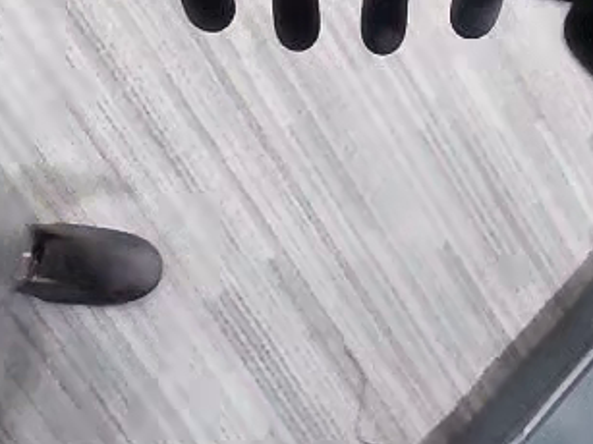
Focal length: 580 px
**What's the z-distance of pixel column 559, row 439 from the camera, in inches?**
Looks like 21.1 in.

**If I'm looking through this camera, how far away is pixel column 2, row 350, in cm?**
I'd say 51.5 cm.

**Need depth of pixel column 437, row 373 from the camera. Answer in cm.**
64.0 cm, roughly.

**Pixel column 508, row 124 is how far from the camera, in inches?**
Close to 27.8 in.

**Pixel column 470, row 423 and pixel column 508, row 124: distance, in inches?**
Around 14.0 in, point to point.

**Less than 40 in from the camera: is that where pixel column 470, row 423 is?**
Yes

